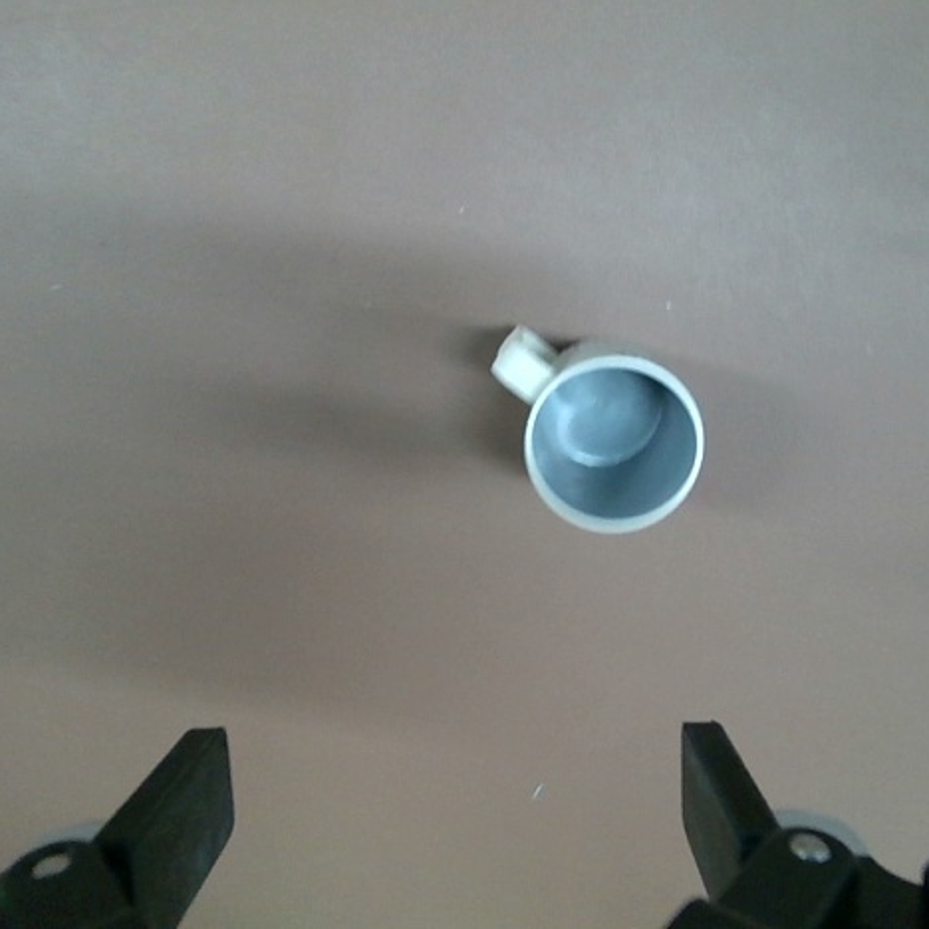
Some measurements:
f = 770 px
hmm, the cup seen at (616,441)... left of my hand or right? Right
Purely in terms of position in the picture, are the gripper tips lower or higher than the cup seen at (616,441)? Lower
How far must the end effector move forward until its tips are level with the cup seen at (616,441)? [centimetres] ~28.1cm
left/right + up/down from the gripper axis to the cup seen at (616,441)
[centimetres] Right: 7.5cm; up: 3.5cm
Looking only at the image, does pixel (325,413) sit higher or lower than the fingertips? Higher
